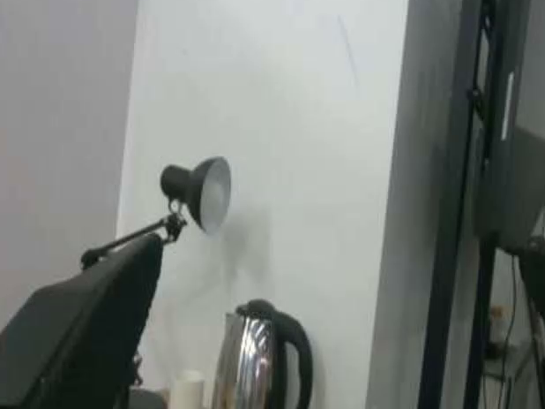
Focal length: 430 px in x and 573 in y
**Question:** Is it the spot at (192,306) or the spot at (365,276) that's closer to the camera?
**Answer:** Pretty sure it's the spot at (365,276).

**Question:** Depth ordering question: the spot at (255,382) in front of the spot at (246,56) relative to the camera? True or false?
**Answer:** true

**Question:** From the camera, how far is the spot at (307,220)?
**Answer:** The spot at (307,220) sits about 0.95 m away.

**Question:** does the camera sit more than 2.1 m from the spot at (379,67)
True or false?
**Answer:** false

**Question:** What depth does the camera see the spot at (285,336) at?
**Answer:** The depth is 0.86 m.

